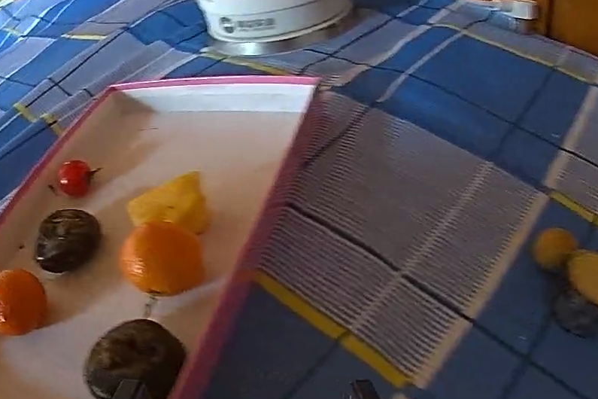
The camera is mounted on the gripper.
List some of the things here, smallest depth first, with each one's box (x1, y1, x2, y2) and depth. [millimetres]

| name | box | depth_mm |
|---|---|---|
| orange fruit | [119, 221, 205, 296] | 217 |
| yellow cheese wedge | [127, 171, 209, 234] | 245 |
| dark brown round object | [35, 209, 102, 273] | 260 |
| red cherry tomato | [57, 160, 96, 197] | 307 |

